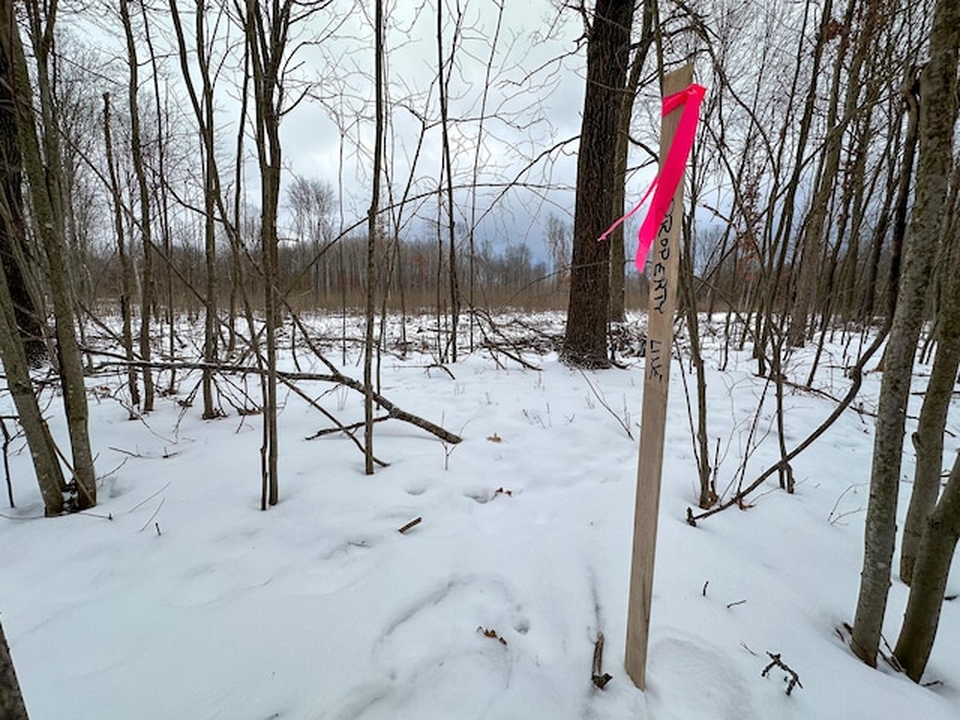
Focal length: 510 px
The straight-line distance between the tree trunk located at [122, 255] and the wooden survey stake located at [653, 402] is 99.5 inches.
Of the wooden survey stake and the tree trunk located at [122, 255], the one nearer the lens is the wooden survey stake.
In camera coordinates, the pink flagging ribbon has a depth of 36.5 inches.
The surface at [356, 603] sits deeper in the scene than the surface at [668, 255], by 10.9 inches.
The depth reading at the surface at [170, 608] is 46.0 inches.
